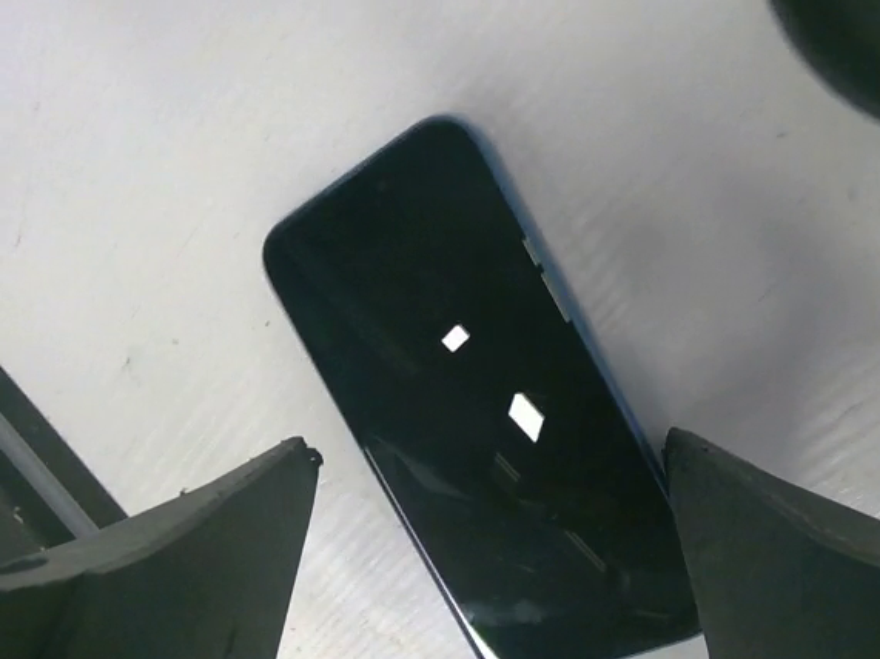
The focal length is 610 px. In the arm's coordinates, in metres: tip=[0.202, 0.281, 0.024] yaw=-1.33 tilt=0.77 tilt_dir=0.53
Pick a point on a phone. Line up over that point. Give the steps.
Phone: at (469, 464)
Going straight down, the gripper lands at: (505, 440)
Gap right in the picture ≈ -0.010 m
Gap up in the picture ≈ -0.007 m
Picture right, in the arm's axes = (cos(yaw), sin(yaw)) = (cos(-1.33), sin(-1.33)) = (0.238, -0.971)
Picture up, in the arm's axes = (-sin(yaw), cos(yaw)) = (0.971, 0.238)
Move = gap right · picture right + gap up · picture up = -0.010 · (0.238, -0.971) + (-0.007) · (0.971, 0.238) = (-0.009, 0.008) m
New position = tip + move = (0.202, 0.281) + (-0.009, 0.008) = (0.193, 0.289) m
Distance to move = √((-0.009)² + 0.008²) = 0.012 m
Already lined up (within 0.02 m)? 0.012 < 0.02, so yes
